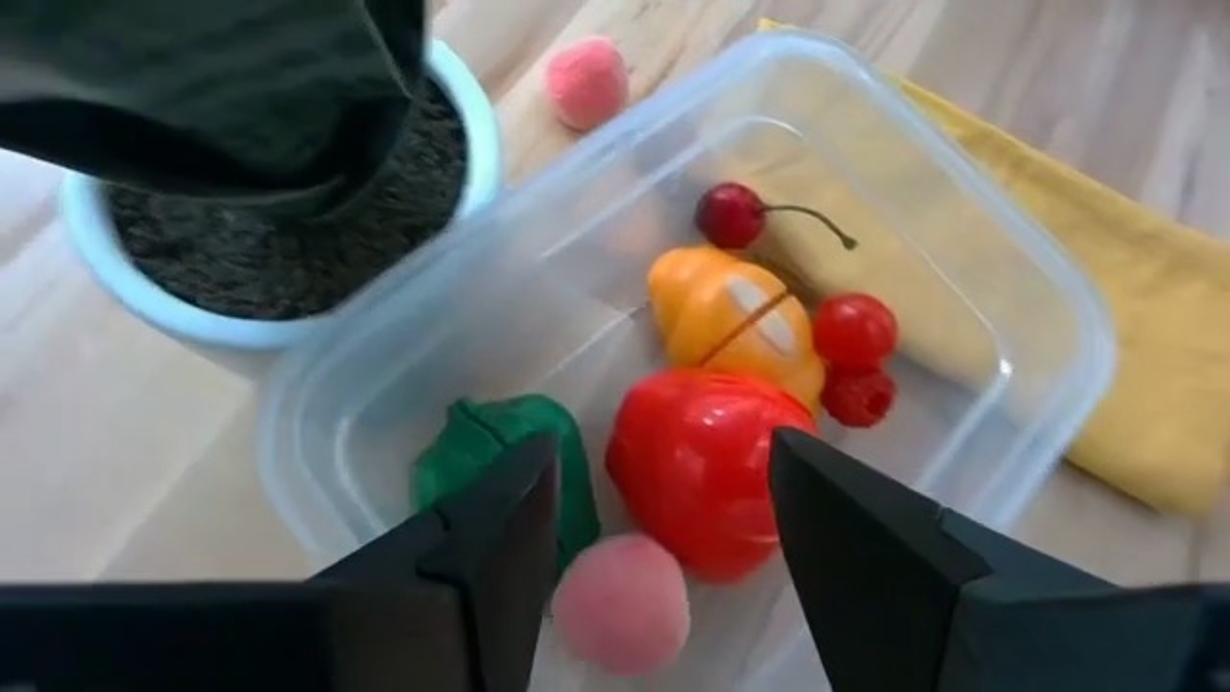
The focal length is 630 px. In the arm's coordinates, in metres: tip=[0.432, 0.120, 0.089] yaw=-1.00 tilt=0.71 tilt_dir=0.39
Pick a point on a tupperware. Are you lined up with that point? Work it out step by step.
Tupperware: at (506, 316)
Going straight down, the gripper lands at: (619, 505)
Error right in the image: about -0.036 m
Error up in the image: about 0.067 m
Image right, in the arm's axes = (cos(yaw), sin(yaw)) = (cos(-1.00), sin(-1.00)) = (0.540, -0.841)
Image up, in the arm's axes = (-sin(yaw), cos(yaw)) = (0.841, 0.540)
Move = error right * image right + error up * image up = -0.036 * (0.540, -0.841) + 0.067 * (0.841, 0.540) = (0.037, 0.066) m
Target = tip + move = (0.432, 0.120) + (0.037, 0.066) = (0.469, 0.186) m
Distance to move = sqrt(0.037^2 + 0.066^2) = 0.076 m
Lined up (within 0.02 m)? 0.076 >= 0.02, so no
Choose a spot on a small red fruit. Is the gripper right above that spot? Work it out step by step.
Small red fruit: at (860, 391)
Going straight down, the gripper lands at: (619, 505)
Error right in the image: about 0.078 m
Error up in the image: about 0.037 m
Image right, in the arm's axes = (cos(yaw), sin(yaw)) = (cos(-1.00), sin(-1.00)) = (0.540, -0.841)
Image up, in the arm's axes = (-sin(yaw), cos(yaw)) = (0.841, 0.540)
Move = error right * image right + error up * image up = 0.078 * (0.540, -0.841) + 0.037 * (0.841, 0.540) = (0.073, -0.046) m
Target = tip + move = (0.432, 0.120) + (0.073, -0.046) = (0.505, 0.074) m
Distance to move = sqrt(0.073^2 + (-0.046)^2) = 0.086 m
Lined up (within 0.02 m)? 0.086 >= 0.02, so no
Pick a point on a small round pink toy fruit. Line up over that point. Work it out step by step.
Small round pink toy fruit: at (587, 74)
Going straight down, the gripper lands at: (619, 505)
Error right in the image: about -0.010 m
Error up in the image: about 0.158 m
Image right, in the arm's axes = (cos(yaw), sin(yaw)) = (cos(-1.00), sin(-1.00)) = (0.540, -0.841)
Image up, in the arm's axes = (-sin(yaw), cos(yaw)) = (0.841, 0.540)
Move = error right * image right + error up * image up = -0.010 * (0.540, -0.841) + 0.158 * (0.841, 0.540) = (0.127, 0.094) m
Target = tip + move = (0.432, 0.120) + (0.127, 0.094) = (0.559, 0.214) m
Distance to move = sqrt(0.127^2 + 0.094^2) = 0.158 m
Lined up to begin with (within 0.02 m)? 0.158 >= 0.02, so no
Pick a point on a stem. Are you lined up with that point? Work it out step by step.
Stem: at (771, 208)
Going straight down, the gripper lands at: (619, 505)
Error right in the image: about 0.051 m
Error up in the image: about 0.097 m
Image right, in the arm's axes = (cos(yaw), sin(yaw)) = (cos(-1.00), sin(-1.00)) = (0.540, -0.841)
Image up, in the arm's axes = (-sin(yaw), cos(yaw)) = (0.841, 0.540)
Move = error right * image right + error up * image up = 0.051 * (0.540, -0.841) + 0.097 * (0.841, 0.540) = (0.109, 0.009) m
Target = tip + move = (0.432, 0.120) + (0.109, 0.009) = (0.541, 0.129) m
Distance to move = sqrt(0.109^2 + 0.009^2) = 0.109 m
Lined up (within 0.02 m)? 0.109 >= 0.02, so no
